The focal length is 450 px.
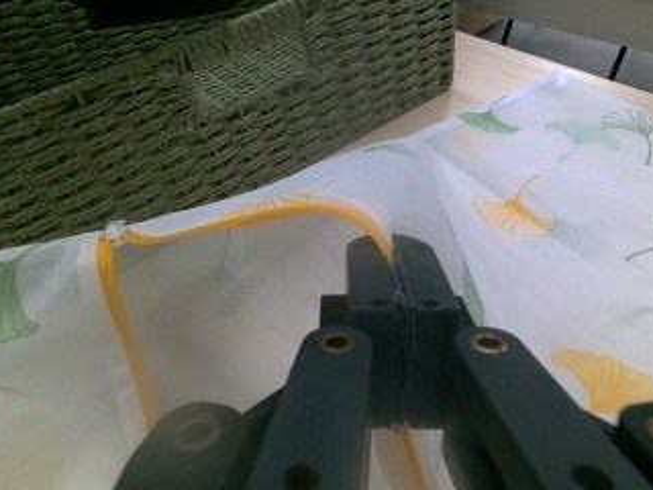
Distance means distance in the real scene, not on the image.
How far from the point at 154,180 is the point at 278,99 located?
0.323 ft

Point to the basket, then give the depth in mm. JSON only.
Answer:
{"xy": [119, 113], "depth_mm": 251}

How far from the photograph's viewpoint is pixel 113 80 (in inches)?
9.49

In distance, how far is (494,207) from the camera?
0.292m

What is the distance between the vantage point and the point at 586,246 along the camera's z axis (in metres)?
0.259

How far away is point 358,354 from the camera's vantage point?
0.067m

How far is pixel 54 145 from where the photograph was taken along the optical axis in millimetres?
240

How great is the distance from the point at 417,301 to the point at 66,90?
0.231m

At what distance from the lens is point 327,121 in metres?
0.337

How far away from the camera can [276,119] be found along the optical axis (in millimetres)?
312

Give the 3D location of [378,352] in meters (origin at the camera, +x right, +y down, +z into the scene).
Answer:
(0.009, 0.019, 0.079)

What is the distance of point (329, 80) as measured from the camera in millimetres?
320

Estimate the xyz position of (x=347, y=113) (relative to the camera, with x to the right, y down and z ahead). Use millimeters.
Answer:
(17, -103, 345)

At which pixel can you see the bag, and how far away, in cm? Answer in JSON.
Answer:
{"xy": [576, 205], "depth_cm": 28.4}

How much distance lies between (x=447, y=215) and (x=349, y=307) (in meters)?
0.226

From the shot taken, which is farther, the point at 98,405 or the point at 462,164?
the point at 462,164

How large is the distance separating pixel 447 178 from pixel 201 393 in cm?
21.6

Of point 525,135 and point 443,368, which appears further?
point 525,135
